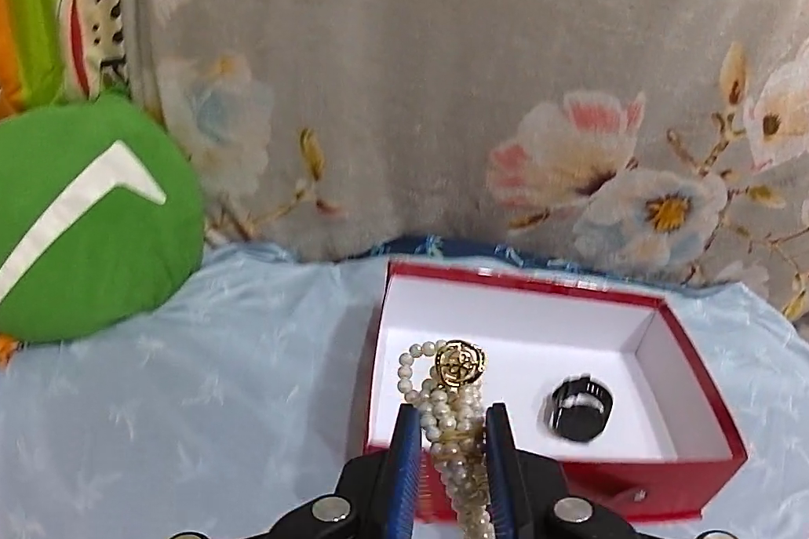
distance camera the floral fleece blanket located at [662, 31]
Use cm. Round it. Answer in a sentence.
The estimated depth of the floral fleece blanket located at [662, 31] from the camera is 45 centimeters.
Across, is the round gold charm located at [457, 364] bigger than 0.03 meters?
No
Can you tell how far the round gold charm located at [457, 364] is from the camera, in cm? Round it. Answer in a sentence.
The camera sees the round gold charm located at [457, 364] at a depth of 13 centimeters.
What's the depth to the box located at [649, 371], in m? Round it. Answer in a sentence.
The estimated depth of the box located at [649, 371] from the camera is 0.55 meters.
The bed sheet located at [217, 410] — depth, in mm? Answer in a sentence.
The range from the camera to the bed sheet located at [217, 410] is 410 millimeters.
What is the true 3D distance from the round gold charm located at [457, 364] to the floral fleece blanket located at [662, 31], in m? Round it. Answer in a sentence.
The vector from the round gold charm located at [457, 364] to the floral fleece blanket located at [662, 31] has a length of 0.50 meters.
